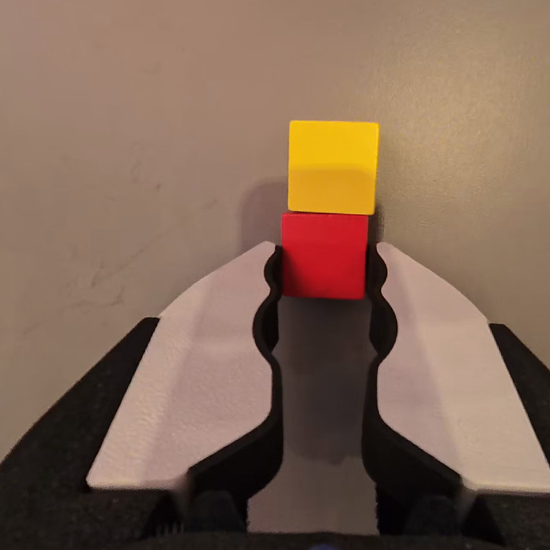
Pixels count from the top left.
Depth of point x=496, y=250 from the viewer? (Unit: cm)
13.4 cm
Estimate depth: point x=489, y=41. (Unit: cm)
12.2 cm
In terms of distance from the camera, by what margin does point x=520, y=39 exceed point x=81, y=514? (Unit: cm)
5.7 cm
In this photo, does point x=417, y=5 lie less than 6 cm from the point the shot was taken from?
Nope
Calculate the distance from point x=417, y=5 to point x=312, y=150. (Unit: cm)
5.9 cm
